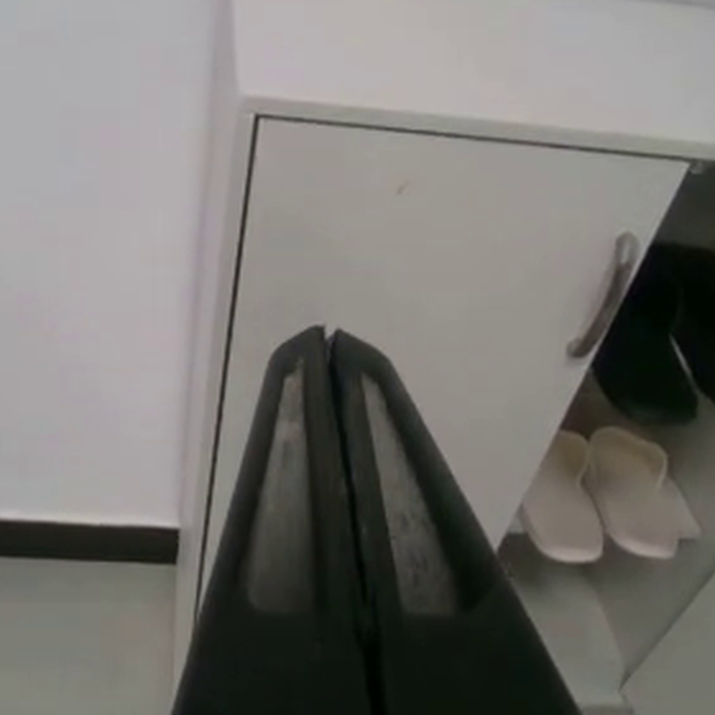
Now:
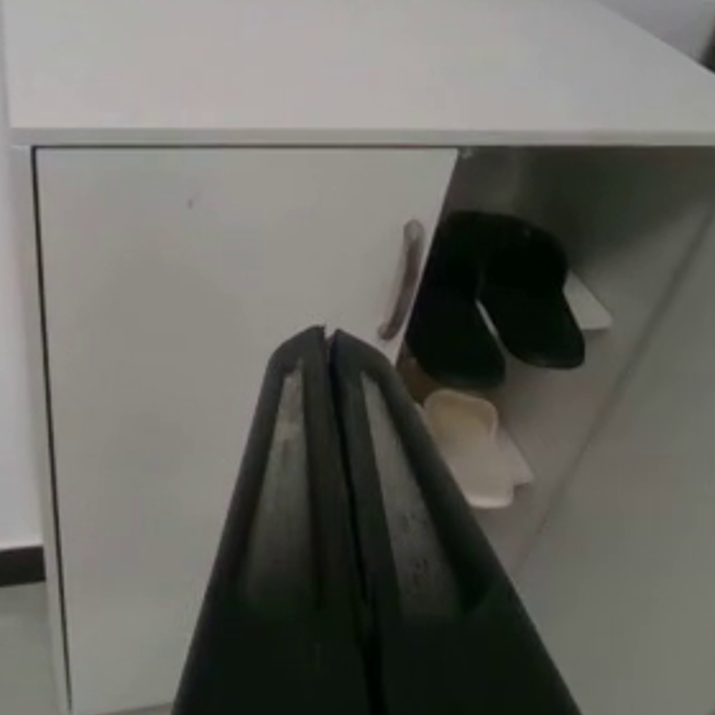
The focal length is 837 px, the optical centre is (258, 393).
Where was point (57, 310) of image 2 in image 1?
[250, 283]
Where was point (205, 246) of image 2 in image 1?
[406, 236]
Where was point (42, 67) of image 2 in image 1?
[269, 44]
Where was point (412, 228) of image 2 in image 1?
[624, 242]
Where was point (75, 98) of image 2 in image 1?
[300, 74]
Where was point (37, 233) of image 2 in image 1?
[245, 203]
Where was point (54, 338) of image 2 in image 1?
[243, 311]
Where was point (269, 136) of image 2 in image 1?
[491, 128]
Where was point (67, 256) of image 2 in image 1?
[270, 230]
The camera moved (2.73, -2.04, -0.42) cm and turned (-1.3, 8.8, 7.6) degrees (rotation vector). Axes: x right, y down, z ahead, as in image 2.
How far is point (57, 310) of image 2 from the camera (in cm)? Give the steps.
Match in image 1: (250, 283)
Lens distortion: small
Corrected for the turn = (250, 283) rotated by (1.3, -8.8, -7.6) degrees = (104, 273)
Parallax in x = 104 - 57 = 47 px
Pixels from centre = 104 - 258 = -154 px
Depth = (focal length × move right - pixels from centre × move ahead) / parallax = (837 × 2.73 - (-154) × (-0.42)) / 47 = (2285.01 - 64.68) / 47 = 2220.33 / 47 = 47.2 cm
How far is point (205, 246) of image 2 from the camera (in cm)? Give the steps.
Match in image 1: (406, 236)
Lens distortion: small
Corrected for the turn = (406, 236) rotated by (1.3, -8.8, -7.6) degrees = (254, 209)
Parallax in x = 254 - 205 = 49 px
Pixels from centre = 254 - 258 = -4 px
Depth = (focal length × move right - pixels from centre × move ahead) / parallax = (837 × 2.73 - (-4) × (-0.42)) / 49 = (2285.01 - 1.68) / 49 = 2283.33 / 49 = 46.6 cm
